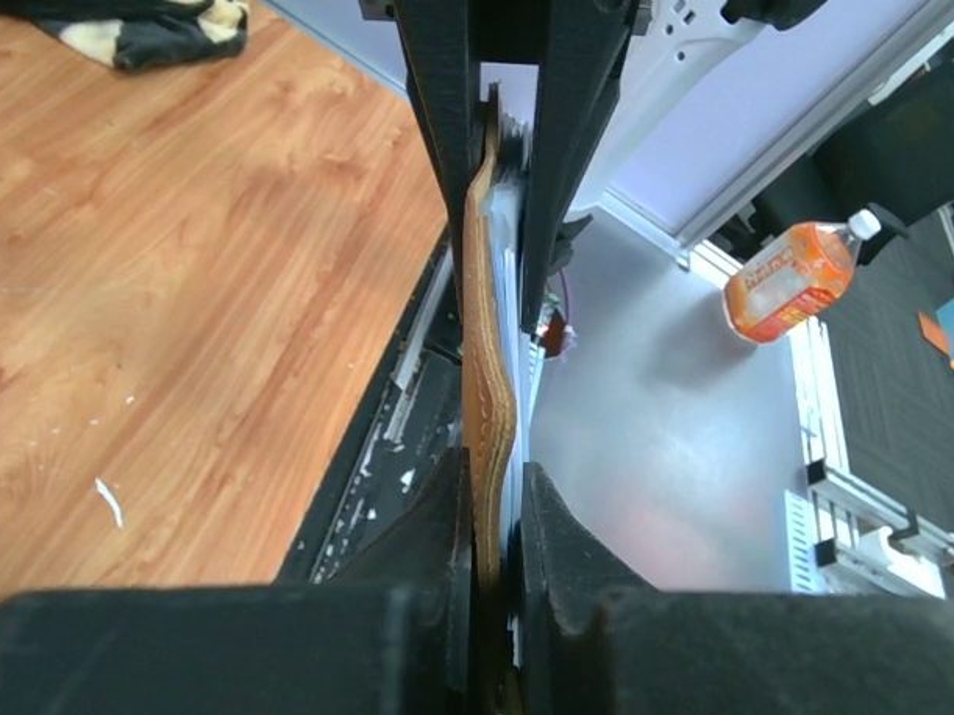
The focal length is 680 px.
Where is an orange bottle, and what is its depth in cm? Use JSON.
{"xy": [789, 281], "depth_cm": 81.3}
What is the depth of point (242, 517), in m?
0.445
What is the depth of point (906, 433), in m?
2.861
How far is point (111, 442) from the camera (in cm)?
42.4
